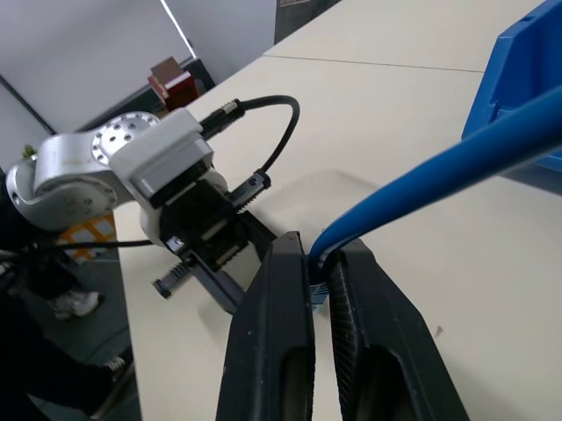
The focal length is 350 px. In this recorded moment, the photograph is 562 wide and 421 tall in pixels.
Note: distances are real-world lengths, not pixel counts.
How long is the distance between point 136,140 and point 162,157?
0.047ft

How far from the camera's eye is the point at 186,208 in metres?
0.205

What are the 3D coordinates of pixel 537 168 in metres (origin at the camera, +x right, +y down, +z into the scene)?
(0.167, -0.026, 0.218)

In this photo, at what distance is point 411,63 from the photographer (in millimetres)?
389

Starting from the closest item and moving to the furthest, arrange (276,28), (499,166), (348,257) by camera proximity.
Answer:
1. (499,166)
2. (348,257)
3. (276,28)

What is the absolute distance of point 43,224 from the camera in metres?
0.247

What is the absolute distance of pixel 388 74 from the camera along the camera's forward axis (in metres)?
0.396

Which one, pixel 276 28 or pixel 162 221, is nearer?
pixel 162 221

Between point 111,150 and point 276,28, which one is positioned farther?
point 276,28

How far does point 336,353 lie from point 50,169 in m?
0.228

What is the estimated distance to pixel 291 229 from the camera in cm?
27.7

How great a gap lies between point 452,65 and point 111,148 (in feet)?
1.081

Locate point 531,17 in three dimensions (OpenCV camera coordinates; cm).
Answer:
(15.7, -11.8, 21.0)

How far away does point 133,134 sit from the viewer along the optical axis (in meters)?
0.225

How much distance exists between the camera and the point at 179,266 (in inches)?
8.87

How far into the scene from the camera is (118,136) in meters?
0.227

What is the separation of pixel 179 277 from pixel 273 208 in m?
0.113
